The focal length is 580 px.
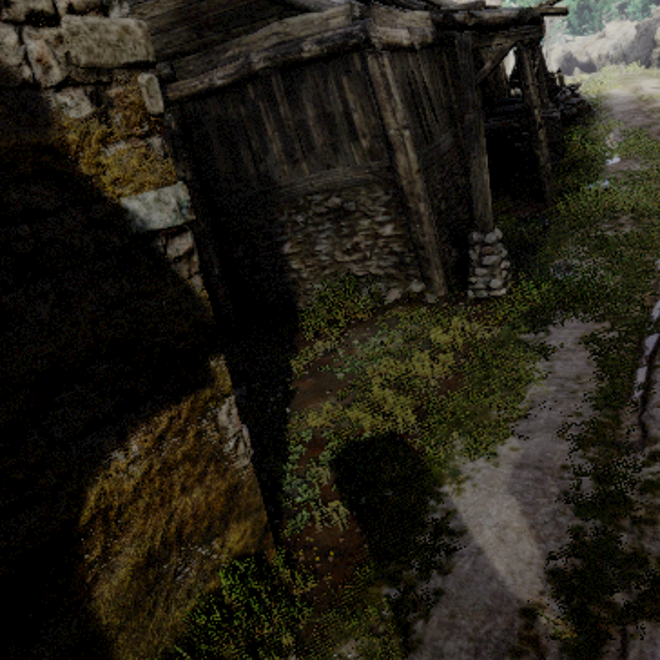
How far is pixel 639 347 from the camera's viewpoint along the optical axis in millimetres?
8217

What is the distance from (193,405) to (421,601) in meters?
2.85

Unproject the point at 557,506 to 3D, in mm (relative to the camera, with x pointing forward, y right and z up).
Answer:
(6054, 2474, -1902)

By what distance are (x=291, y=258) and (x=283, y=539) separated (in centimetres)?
721

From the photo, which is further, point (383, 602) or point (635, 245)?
point (635, 245)

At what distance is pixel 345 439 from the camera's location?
8.39 metres

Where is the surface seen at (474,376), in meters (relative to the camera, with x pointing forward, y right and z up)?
(8.85, 2.27, -0.70)

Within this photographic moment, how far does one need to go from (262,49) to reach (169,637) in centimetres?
1013

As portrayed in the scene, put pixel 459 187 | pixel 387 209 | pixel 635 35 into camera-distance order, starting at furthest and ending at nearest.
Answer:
pixel 635 35 → pixel 459 187 → pixel 387 209

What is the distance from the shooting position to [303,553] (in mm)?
6754

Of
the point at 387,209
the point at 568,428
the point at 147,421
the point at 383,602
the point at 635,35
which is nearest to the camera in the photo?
the point at 147,421

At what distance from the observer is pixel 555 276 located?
1099 centimetres

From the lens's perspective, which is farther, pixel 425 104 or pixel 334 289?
pixel 425 104

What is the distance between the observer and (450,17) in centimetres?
1402

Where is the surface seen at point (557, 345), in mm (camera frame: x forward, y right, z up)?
(8760, 3613, -230)

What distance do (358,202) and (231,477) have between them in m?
7.25

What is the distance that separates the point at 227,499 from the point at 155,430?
1.20 meters

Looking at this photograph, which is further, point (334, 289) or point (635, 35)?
point (635, 35)

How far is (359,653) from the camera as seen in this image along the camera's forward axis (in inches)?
212

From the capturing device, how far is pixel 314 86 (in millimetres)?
11290

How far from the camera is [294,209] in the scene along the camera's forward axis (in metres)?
12.5

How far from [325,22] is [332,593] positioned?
31.7ft

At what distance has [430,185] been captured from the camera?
12.6 metres
